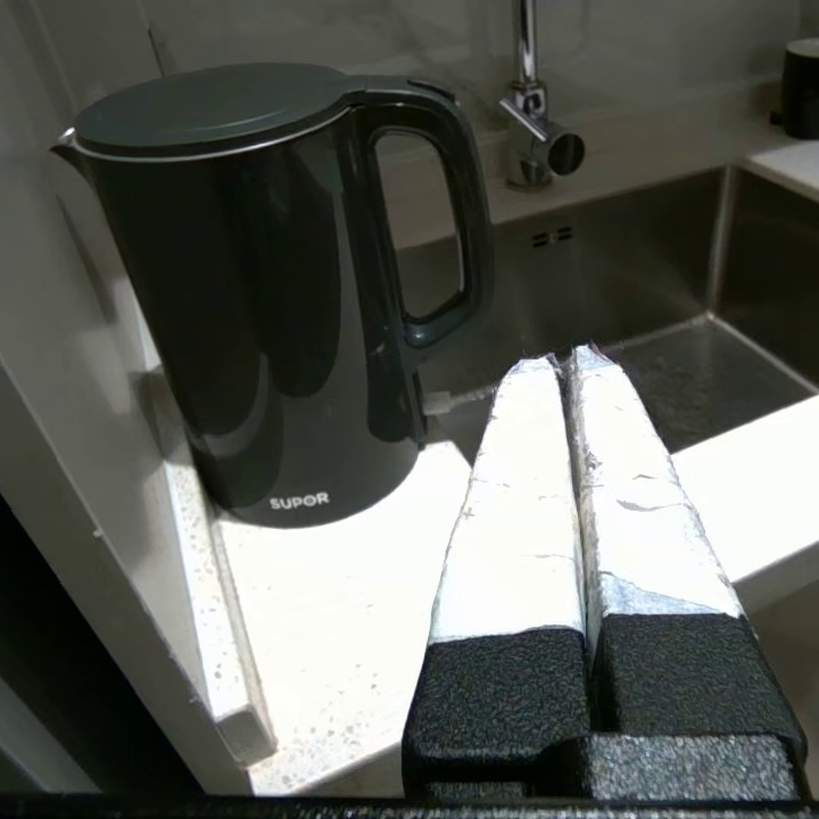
<question>For the handle to end up at the kettle, does it shift right or left?</question>
<answer>left</answer>
<question>Considering only width, is the kettle narrow enough to pass between fingers opened to 25 centimetres? True or false?</question>
<answer>true</answer>
